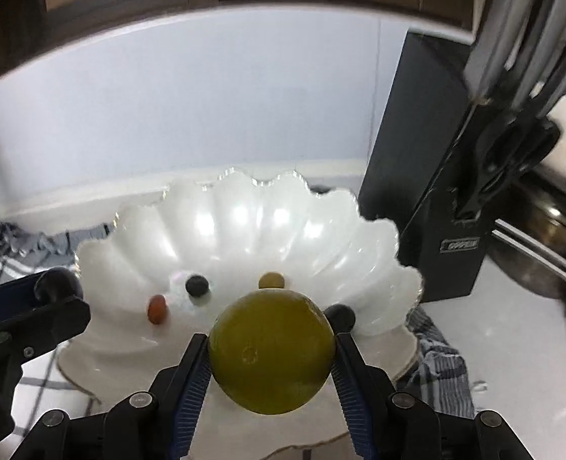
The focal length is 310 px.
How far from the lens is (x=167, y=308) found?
262mm

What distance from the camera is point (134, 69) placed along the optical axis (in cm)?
28.7

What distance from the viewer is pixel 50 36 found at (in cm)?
32.8

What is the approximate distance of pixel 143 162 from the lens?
361 mm

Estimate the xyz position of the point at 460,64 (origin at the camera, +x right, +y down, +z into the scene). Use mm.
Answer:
(117, -112, 161)

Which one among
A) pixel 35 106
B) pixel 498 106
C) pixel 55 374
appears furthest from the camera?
pixel 35 106

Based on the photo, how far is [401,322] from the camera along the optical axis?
0.20 m

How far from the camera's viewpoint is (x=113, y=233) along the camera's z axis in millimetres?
270

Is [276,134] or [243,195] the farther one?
[276,134]

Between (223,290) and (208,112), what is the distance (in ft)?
0.66

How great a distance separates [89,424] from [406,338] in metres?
0.18

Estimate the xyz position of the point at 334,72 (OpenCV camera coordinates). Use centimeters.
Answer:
(5.9, -18.0, 32.1)

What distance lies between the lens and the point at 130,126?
0.33 metres

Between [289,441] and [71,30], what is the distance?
582mm

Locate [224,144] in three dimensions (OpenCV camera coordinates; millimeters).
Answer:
(-70, -103, 363)

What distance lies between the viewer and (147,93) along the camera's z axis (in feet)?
1.01

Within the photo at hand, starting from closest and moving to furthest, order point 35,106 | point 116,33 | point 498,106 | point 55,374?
1. point 498,106
2. point 55,374
3. point 116,33
4. point 35,106

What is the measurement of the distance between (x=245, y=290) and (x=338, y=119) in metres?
0.23

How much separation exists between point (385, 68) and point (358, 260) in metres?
0.23

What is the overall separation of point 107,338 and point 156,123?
0.806 ft

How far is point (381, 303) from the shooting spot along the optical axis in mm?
228

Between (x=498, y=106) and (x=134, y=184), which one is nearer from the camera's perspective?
(x=498, y=106)

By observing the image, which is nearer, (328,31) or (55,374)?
(55,374)
